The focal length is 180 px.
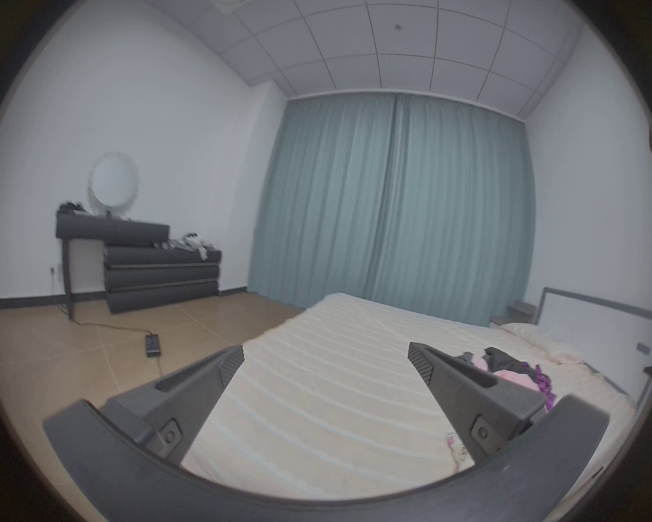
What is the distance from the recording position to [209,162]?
5.571 ft

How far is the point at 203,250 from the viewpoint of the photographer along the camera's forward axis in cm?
160.6

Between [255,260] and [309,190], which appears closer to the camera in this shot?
[309,190]

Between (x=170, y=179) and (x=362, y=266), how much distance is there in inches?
87.45

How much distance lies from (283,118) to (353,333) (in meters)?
2.84

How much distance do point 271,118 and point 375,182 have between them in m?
1.66

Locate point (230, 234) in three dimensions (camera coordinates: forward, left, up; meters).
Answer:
(1.878, 1.089, 0.310)

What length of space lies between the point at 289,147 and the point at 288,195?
69.5 cm

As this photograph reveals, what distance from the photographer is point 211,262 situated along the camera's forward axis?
67.84 inches

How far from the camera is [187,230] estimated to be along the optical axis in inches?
66.26

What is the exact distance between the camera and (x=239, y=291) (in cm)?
217.5

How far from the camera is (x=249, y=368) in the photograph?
0.44 meters

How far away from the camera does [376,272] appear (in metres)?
1.76

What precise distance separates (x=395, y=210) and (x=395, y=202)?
79 mm

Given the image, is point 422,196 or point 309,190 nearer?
point 422,196

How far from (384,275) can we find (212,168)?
92.12 inches

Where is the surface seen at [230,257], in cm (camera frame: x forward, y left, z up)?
(194.6, 112.7, 4.9)

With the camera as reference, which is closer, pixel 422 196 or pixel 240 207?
pixel 422 196

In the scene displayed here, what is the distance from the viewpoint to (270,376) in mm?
439

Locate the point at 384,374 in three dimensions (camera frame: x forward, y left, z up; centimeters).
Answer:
(52.8, -20.5, -39.1)

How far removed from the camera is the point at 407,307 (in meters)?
1.65
